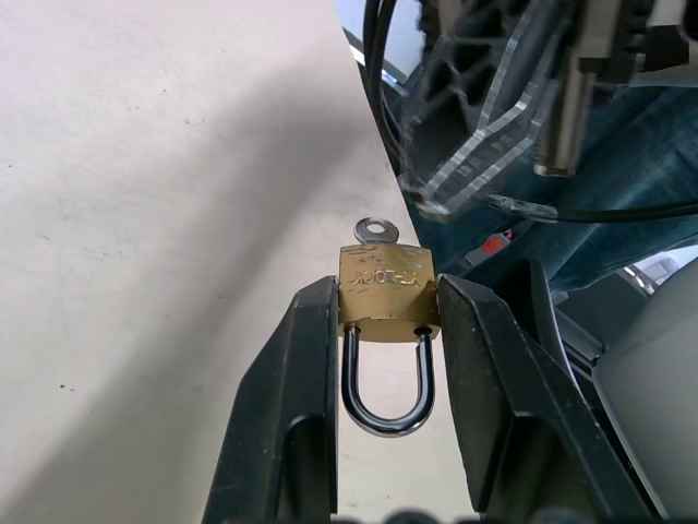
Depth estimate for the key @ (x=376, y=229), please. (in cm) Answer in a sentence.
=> The camera is 11.3 centimeters from the key @ (x=376, y=229).
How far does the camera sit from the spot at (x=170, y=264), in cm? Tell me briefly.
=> 15.5 centimeters from the camera.
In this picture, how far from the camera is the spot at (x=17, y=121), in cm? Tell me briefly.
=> Maybe 14.9 centimeters.
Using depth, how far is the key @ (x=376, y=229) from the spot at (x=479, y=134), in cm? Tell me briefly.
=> 3.9 centimeters
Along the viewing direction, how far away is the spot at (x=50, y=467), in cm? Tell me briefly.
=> Roughly 10.2 centimeters.
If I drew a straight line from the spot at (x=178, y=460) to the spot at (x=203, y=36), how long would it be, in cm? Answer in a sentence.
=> It comes to 22.9 centimeters.
